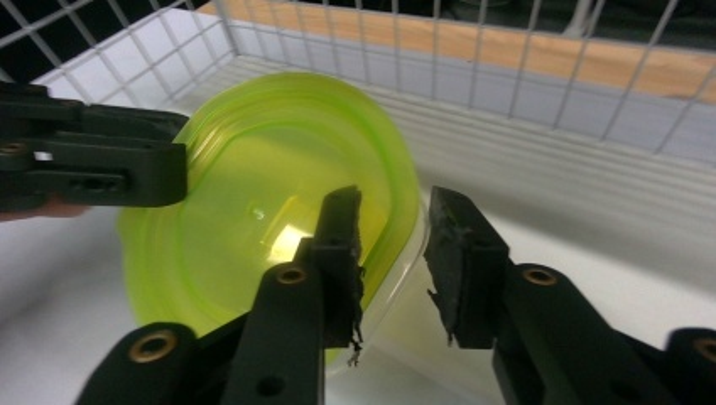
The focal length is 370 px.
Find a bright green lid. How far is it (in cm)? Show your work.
Location: (289, 139)
Edge pixels: (118, 225), (414, 174)
Size in the image = √((414 − 118)² + (225 − 174)²) = 300 px
Physical size ≈ 11.1 cm
Depth = focal length × physical size ÷ size in the image = 370 × 11.1 ÷ 300 = 13.7 cm
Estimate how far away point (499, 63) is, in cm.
30.0
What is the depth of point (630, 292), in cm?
14.8
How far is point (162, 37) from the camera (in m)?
0.397
